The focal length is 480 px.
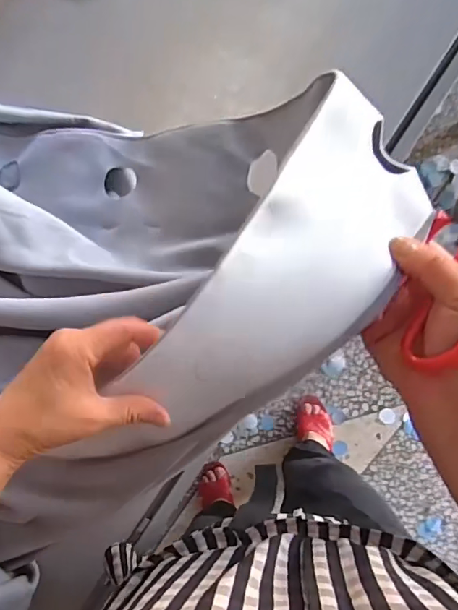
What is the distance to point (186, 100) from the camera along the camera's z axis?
0.644 meters

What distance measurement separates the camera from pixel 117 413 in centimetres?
31.6

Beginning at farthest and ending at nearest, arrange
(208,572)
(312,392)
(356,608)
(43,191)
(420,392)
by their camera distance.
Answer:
(312,392) > (43,191) > (420,392) > (208,572) > (356,608)

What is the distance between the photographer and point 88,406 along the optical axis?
1.002 feet

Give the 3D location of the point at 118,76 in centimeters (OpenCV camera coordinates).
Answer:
(-14.6, -26.0, 66.3)

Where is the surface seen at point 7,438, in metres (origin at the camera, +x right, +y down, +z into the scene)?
(-0.148, 0.089, 0.288)

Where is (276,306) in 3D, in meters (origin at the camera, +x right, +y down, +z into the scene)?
(0.026, 0.008, 0.321)

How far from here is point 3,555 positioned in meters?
0.429

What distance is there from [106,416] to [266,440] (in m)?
1.101

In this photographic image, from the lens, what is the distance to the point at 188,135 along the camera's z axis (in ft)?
1.844

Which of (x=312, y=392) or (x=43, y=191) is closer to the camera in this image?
(x=43, y=191)

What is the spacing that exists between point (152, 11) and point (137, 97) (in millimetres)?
97

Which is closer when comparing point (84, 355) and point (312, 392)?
point (84, 355)

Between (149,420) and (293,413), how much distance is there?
107.9 cm

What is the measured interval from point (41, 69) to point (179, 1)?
0.180 metres

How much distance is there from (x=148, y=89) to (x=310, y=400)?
0.924 metres

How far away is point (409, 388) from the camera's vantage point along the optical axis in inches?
14.28

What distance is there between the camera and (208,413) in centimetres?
37.4

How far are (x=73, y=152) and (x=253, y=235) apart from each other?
14.18 inches

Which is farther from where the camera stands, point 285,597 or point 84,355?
point 84,355

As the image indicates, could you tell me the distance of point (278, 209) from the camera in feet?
1.060

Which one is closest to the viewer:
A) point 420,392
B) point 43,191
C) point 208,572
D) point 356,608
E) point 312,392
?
point 356,608

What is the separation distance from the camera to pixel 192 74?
655 mm
